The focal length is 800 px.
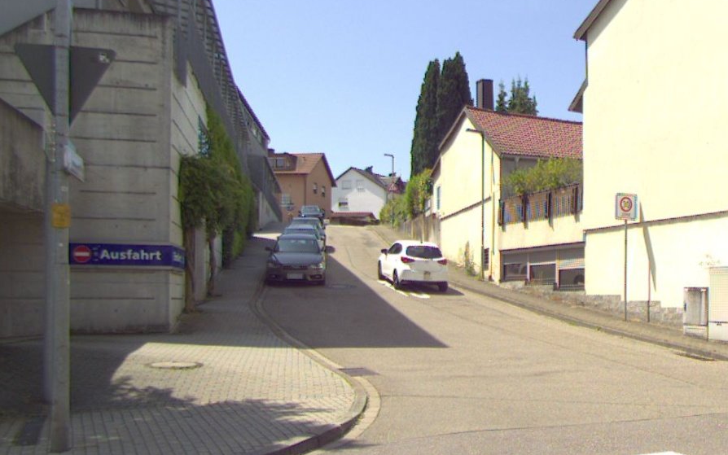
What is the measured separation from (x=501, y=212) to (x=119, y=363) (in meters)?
17.1

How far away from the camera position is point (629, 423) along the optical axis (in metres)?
8.64

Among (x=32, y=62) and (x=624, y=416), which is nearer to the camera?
(x=32, y=62)

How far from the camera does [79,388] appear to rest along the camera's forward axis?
1053 centimetres

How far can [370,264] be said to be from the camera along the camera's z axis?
31302 mm

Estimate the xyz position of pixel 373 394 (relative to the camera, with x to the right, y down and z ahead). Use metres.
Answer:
(0.15, 2.14, 10.74)

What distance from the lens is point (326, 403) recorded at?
993 centimetres

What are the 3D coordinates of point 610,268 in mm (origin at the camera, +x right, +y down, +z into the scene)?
(6784, 1042, 21339)

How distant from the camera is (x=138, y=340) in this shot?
1439cm

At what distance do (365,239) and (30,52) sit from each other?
119ft

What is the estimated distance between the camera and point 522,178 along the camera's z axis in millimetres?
25692

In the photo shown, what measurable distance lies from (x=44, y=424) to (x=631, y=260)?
15.6 metres

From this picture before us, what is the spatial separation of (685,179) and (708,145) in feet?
3.38

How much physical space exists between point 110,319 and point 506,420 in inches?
394

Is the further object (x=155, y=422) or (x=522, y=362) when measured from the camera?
(x=522, y=362)

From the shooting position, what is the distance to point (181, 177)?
59.8 ft

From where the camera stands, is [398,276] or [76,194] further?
[398,276]

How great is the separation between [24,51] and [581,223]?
17.5m

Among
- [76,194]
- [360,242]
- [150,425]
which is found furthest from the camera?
[360,242]

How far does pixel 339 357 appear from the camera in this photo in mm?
13607

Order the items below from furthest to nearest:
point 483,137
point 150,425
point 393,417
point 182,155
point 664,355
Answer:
1. point 483,137
2. point 182,155
3. point 664,355
4. point 393,417
5. point 150,425

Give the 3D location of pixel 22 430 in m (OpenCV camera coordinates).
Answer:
(-3.30, 1.94, 8.45)

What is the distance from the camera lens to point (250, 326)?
668 inches
